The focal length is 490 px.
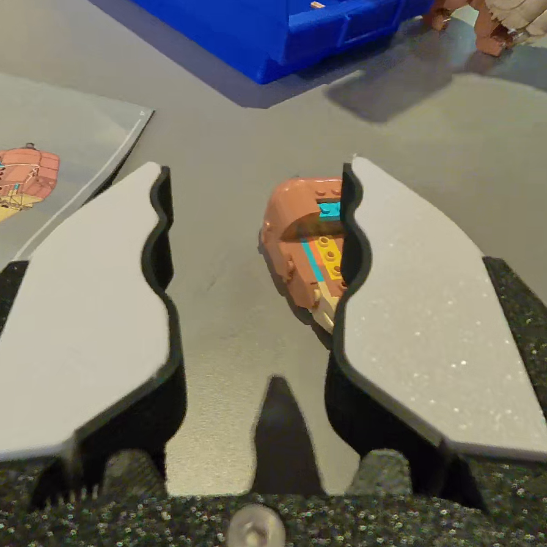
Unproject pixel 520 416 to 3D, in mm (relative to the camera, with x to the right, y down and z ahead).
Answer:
(32, 18, 70)

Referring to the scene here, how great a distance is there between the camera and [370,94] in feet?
1.15

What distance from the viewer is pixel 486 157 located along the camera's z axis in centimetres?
32.4

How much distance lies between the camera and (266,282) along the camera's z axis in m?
0.22

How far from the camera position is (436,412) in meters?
0.07

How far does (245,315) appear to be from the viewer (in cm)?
20.9

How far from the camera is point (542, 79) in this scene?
0.43m

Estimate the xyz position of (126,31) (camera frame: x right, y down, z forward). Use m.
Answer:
(-0.109, -0.181, 0.339)

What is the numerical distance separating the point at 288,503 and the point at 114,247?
0.06m

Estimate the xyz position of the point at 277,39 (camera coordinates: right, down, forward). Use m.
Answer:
(0.002, -0.146, 0.285)

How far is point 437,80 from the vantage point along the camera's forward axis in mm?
383

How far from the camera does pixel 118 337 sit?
0.257 ft

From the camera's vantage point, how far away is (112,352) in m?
0.08
